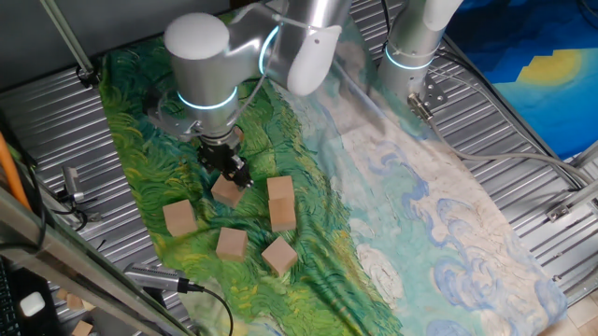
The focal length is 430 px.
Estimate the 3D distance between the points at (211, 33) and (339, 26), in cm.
19.6
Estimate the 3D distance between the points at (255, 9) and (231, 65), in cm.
10.5
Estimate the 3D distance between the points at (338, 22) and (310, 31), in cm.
4.7
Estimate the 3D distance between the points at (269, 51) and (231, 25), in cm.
7.1
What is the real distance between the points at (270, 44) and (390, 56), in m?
0.51
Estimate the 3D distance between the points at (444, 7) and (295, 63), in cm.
43.3
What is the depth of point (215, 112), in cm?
74.1
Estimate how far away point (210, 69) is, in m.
0.65
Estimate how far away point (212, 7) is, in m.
0.62
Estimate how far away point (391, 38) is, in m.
1.05
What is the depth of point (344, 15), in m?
0.66
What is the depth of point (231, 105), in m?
0.75
